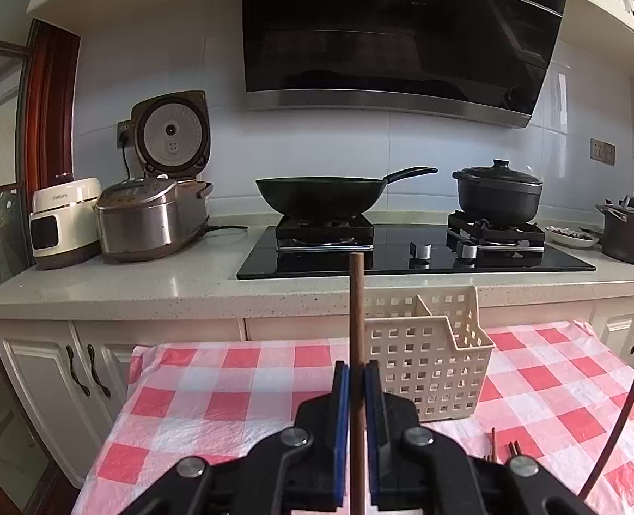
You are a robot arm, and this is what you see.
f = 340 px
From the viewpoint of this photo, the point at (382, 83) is 33.8 in away.
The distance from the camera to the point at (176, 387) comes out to 17.0 in.
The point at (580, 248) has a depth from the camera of 31.3 in.
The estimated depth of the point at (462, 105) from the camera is 35.3 in.
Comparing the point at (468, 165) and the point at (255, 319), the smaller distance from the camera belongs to the point at (255, 319).
